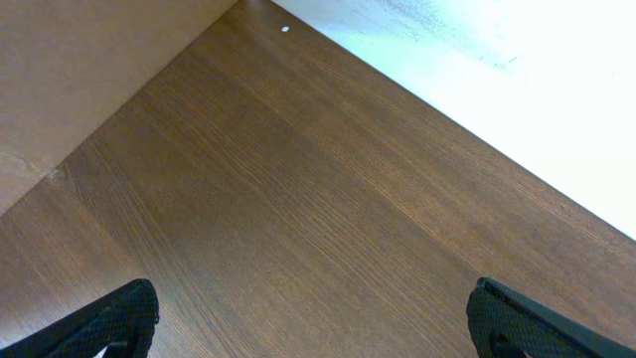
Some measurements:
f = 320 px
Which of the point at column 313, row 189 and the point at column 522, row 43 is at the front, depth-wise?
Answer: The point at column 522, row 43
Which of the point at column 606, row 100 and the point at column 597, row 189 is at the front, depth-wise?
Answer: The point at column 606, row 100
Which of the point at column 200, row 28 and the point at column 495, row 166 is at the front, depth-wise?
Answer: The point at column 495, row 166
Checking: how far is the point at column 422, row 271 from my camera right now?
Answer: 392 mm
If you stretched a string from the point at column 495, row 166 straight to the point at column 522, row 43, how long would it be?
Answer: 180 mm
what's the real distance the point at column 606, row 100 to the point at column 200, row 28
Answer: 537 mm
